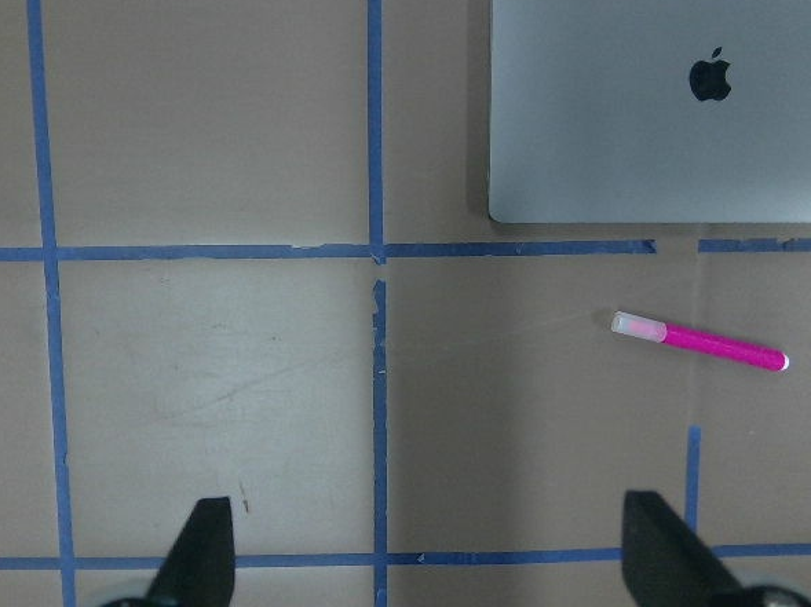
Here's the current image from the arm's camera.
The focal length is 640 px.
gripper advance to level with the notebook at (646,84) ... 30.9 centimeters.
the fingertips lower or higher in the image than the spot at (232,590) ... Higher.
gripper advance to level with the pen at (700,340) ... 30.8 centimeters.
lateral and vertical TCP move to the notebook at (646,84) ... Right: 18.1 centimeters / up: 16.4 centimeters.
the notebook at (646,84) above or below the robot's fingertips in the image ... Above.
